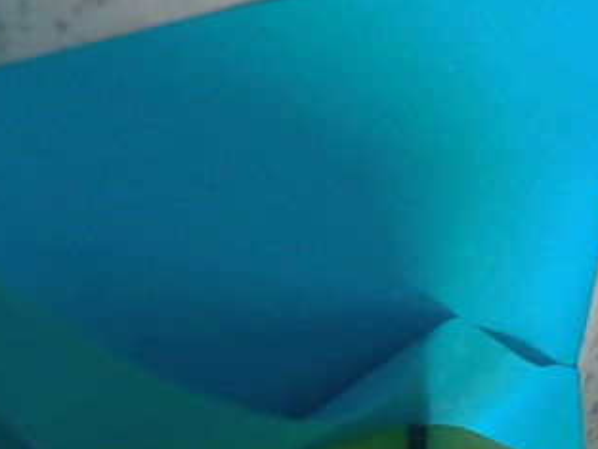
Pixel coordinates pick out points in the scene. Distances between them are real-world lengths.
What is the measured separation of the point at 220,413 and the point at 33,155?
0.108ft

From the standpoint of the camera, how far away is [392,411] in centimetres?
8.6

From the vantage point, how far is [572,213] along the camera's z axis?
0.089 m

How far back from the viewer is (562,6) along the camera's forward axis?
0.070m

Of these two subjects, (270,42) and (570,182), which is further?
(570,182)

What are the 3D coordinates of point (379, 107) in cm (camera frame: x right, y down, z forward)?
(0.7, -1.0, 6.4)

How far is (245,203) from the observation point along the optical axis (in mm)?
61

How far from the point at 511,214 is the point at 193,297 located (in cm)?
3.8

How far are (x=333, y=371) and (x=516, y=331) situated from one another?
3.0 cm

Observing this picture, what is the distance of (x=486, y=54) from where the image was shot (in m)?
0.067

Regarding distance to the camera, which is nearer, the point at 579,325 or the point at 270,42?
the point at 270,42

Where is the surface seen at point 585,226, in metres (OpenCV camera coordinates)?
(0.037, 0.000, 0.093)

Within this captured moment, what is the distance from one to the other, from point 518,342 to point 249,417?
0.135ft

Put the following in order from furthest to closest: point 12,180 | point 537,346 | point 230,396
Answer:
point 537,346 > point 230,396 > point 12,180

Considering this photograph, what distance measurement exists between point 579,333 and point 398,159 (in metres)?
0.055

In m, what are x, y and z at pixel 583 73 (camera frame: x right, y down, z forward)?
(0.031, -0.016, 0.077)

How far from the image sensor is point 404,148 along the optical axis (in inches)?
2.67

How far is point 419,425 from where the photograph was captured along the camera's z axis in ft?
0.297

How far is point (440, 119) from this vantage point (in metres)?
0.068

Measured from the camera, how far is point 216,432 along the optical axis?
0.241 feet

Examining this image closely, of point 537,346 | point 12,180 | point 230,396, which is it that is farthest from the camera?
point 537,346
